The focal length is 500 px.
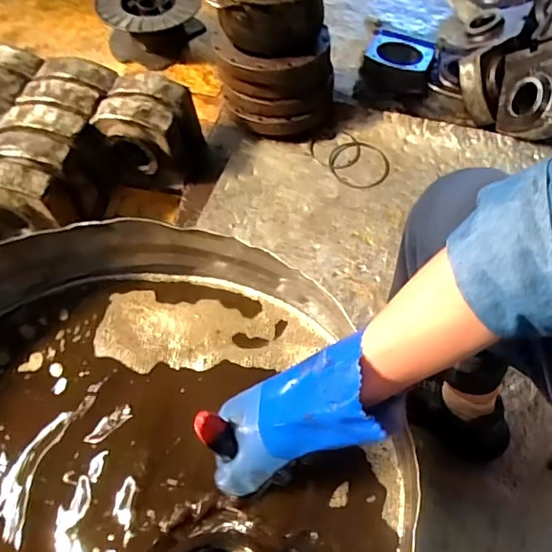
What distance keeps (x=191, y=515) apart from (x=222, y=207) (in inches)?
28.80

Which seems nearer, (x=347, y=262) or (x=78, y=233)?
(x=78, y=233)

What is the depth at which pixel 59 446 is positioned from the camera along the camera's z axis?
1.840 feet

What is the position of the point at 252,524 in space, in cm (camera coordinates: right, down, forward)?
(-2.4, 24.9, 48.0)

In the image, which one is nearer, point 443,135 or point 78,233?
point 78,233

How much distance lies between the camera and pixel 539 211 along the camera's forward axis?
0.936 feet

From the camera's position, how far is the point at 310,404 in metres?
0.38

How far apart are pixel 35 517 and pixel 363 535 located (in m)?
0.34

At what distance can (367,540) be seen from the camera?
474mm

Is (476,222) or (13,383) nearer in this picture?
(476,222)

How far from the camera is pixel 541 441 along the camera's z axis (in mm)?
797

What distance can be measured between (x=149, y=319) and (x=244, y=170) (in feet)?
1.99

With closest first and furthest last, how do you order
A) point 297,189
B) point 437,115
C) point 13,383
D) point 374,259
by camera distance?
point 13,383
point 374,259
point 297,189
point 437,115

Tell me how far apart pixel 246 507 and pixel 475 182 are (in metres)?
0.39

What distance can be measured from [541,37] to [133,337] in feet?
3.67

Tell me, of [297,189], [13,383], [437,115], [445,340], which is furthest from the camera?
[437,115]

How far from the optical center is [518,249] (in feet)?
0.95

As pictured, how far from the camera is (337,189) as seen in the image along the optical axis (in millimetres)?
1139

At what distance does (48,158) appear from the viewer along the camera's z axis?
3.490 feet

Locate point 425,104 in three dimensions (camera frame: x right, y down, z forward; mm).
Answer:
(381, -426, 1282)

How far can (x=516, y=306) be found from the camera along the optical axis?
0.30 m

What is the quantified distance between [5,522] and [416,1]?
5.417 ft

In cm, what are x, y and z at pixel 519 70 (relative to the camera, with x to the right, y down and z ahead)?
(56.0, -46.6, 114.1)
